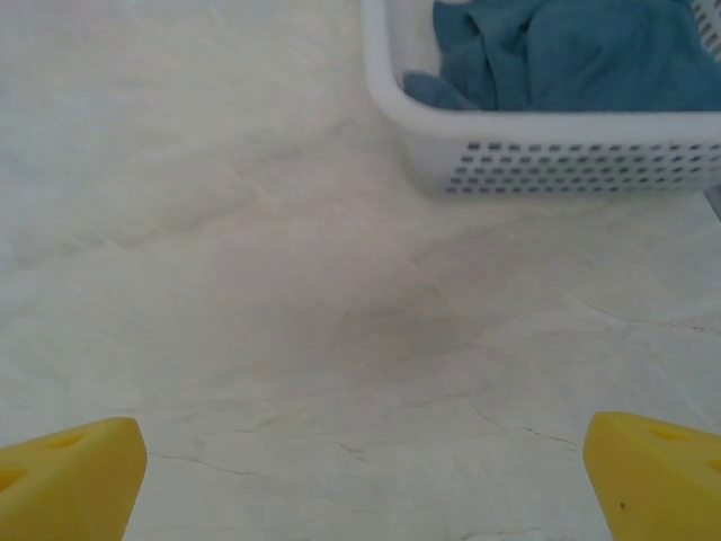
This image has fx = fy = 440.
Would moving the gripper 10 centimeters in its pointing direction leave it still before the cloth at (516, 55)?
=> Yes
From the wrist camera view, how far is the basket at (481, 152) from the fingertips in cm?
=> 17.2 centimeters
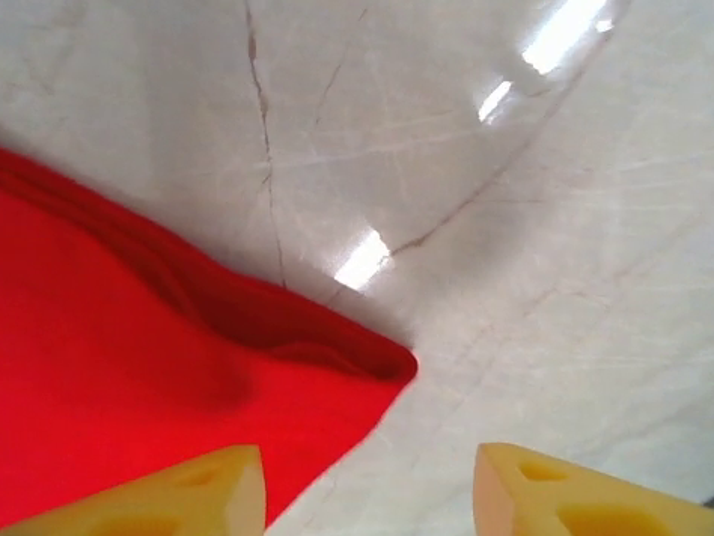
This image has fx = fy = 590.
From the wrist camera view, how far is the bright glare at (556, 38) from the fingertips in cm?
=> 7.2 centimeters
